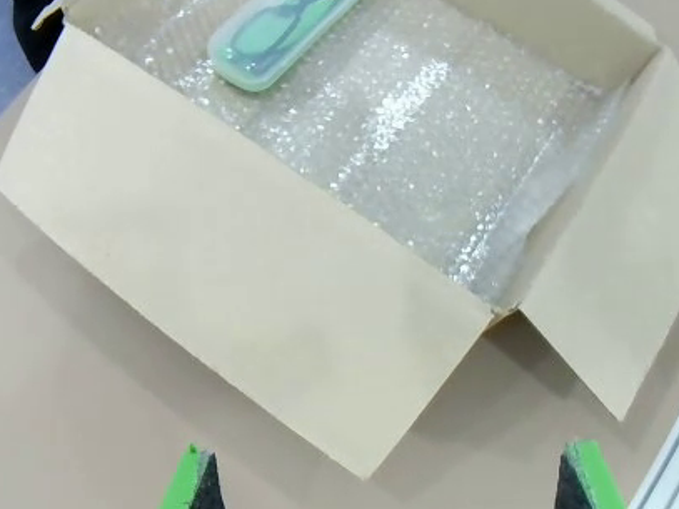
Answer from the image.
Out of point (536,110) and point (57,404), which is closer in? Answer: Point (57,404).
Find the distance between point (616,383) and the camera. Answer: 13.5 inches, roughly.
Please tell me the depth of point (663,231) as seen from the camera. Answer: About 14.3 inches from the camera.
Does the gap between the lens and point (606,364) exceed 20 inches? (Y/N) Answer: N
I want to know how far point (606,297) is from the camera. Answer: Its depth is about 13.3 inches.
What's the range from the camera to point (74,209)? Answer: Approximately 14.7 inches.
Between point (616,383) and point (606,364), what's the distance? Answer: Roughly 0.7 inches.
